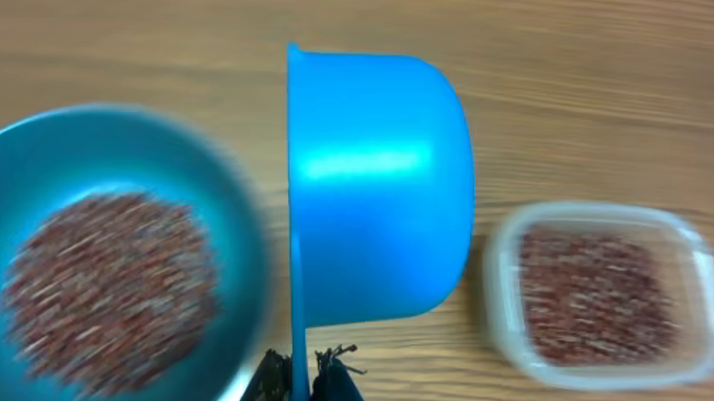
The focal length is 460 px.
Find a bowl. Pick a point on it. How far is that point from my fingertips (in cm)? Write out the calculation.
Where the fingertips would meet: at (314, 380), depth ≈ 9.5 cm
Bowl: at (655, 228), depth ≈ 32.5 cm
Forward = object depth − fingertip depth = 32.5 − 9.5 = 23.0 cm
Right of the fingertips ≈ 24.2 cm
Down from the fingertips ≈ -2.3 cm
Total distance = √(forward² + right² + down²) = √(23.0² + 24.2² + (-2.3)²) = 33.5 cm
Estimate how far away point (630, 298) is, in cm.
33.4
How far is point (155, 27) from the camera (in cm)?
36.0
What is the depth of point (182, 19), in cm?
36.6
